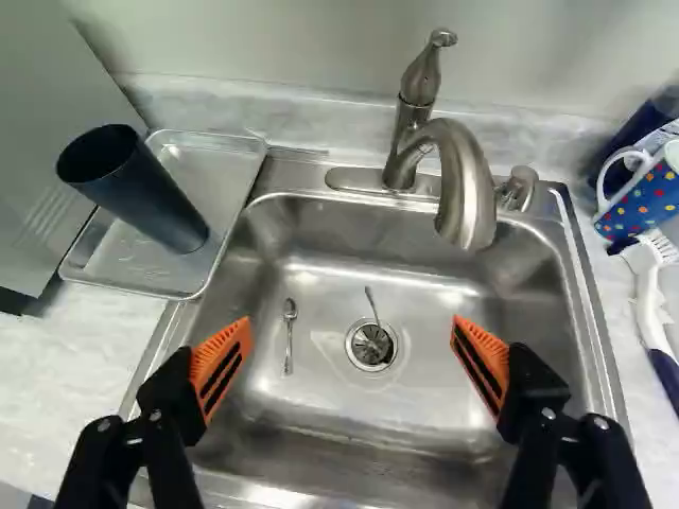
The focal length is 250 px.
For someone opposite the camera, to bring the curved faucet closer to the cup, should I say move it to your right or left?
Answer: Right
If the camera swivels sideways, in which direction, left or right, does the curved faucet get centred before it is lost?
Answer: Right
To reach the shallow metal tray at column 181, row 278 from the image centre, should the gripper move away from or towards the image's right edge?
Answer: Away from
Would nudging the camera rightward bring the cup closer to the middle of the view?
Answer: No
